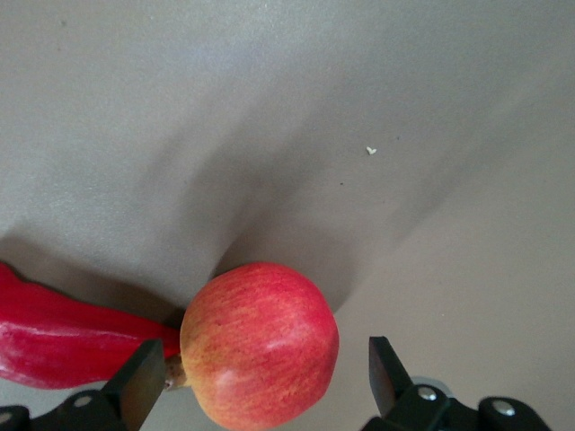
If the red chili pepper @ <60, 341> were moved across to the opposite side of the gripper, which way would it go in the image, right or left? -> right
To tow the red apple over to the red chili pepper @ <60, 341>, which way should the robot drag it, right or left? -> left
